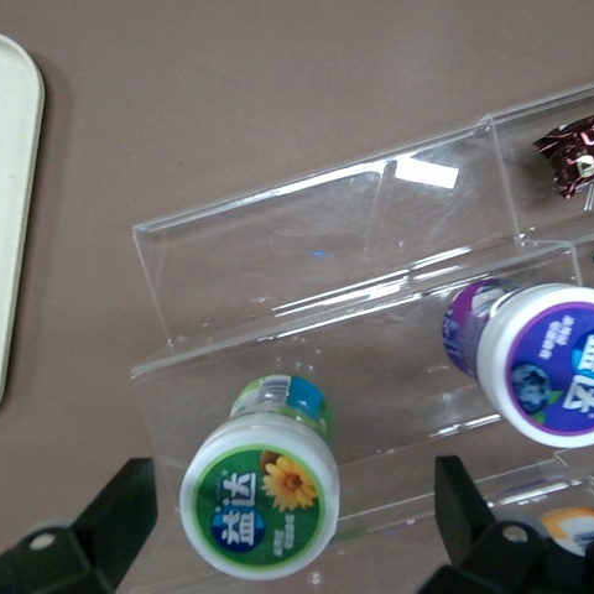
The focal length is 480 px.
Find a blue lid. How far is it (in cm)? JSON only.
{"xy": [566, 364], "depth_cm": 15.6}
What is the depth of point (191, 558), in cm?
33.9
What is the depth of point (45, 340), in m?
0.330
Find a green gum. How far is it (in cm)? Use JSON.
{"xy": [261, 490], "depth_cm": 16.2}
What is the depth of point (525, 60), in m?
0.313
